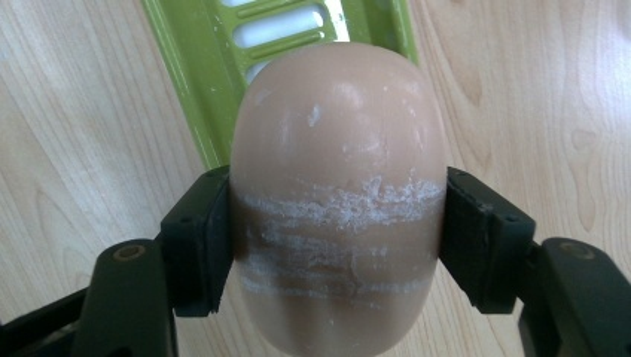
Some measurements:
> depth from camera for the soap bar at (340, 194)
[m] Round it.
0.06 m or so.
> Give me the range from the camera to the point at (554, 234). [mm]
About 190 mm.
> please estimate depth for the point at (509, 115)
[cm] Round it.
Maybe 17 cm.
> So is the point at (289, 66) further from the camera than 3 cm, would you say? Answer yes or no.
yes
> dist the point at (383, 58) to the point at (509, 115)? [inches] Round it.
Estimated: 5 in.
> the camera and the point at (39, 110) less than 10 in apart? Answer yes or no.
yes
